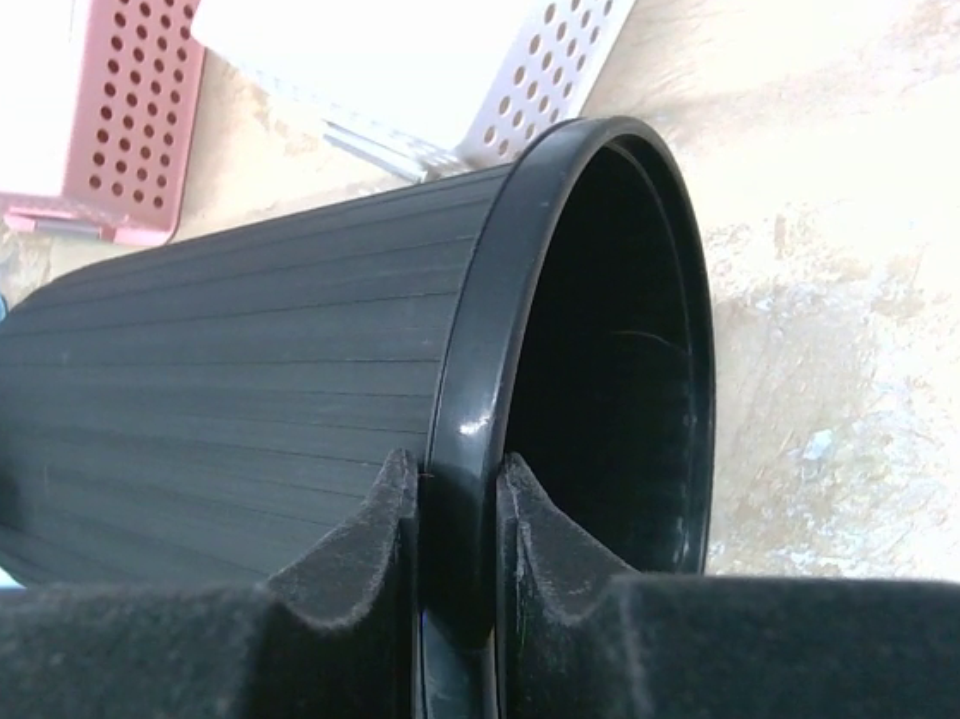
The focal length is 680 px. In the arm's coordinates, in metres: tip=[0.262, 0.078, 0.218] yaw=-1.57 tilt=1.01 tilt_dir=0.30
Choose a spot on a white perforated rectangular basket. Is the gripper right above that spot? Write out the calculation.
White perforated rectangular basket: at (433, 69)
Going straight down, the gripper lands at: (607, 444)
Offset right in the image ≈ -0.074 m
Offset up in the image ≈ 0.168 m
Image right, in the arm's axes = (cos(yaw), sin(yaw)) = (cos(-1.57), sin(-1.57)) = (0.001, -1.000)
Image up, in the arm's axes = (-sin(yaw), cos(yaw)) = (1.000, 0.001)
Move = offset right × image right + offset up × image up = -0.074 × (0.001, -1.000) + 0.168 × (1.000, 0.001) = (0.168, 0.074) m
Target = tip + move = (0.262, 0.078) + (0.168, 0.074) = (0.430, 0.152) m
Distance to move = √(0.168² + 0.074²) = 0.184 m
Lined up (within 0.02 m)? 0.184 ≥ 0.02, so no
